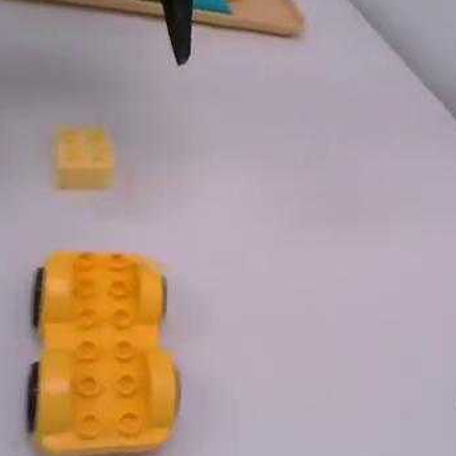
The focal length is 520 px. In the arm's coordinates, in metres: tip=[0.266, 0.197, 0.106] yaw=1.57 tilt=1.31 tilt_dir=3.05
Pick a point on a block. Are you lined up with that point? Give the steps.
Block: at (84, 159)
Spot straight below the gripper: below the picture
Error right in the picture ≈ -0.041 m
Error up in the picture ≈ 0.194 m
Picture right, in the arm's axes = (cos(yaw), sin(yaw)) = (cos(1.57), sin(1.57)) = (0.001, 1.000)
Picture up, in the arm's axes = (-sin(yaw), cos(yaw)) = (-1.000, 0.001)
Move = error right · picture right + error up · picture up = -0.041 · (0.001, 1.000) + 0.194 · (-1.000, 0.001) = (-0.194, -0.041) m
Target = tip + move = (0.266, 0.197) + (-0.194, -0.041) = (0.072, 0.156) m
Distance to move = √((-0.194)² + (-0.041)²) = 0.198 m
Lined up (within 0.02 m)? 0.198 ≥ 0.02, so no
